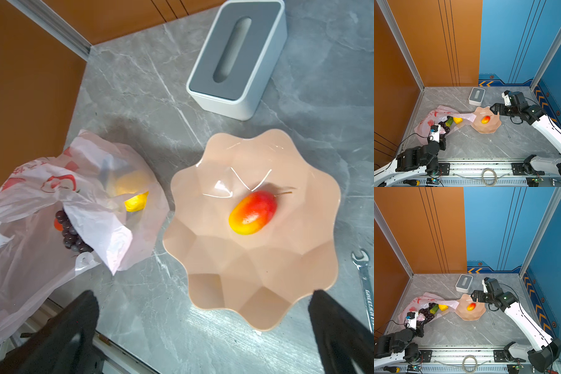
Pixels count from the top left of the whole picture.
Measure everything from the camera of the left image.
Operator: Lateral shift needed to align the end effector with the plate located at <254, 275>?
Robot: right: 68 mm
Operator: In the direction the gripper is pointing, how far off is the plate located at <254, 275>?
Robot: approx. 159 mm
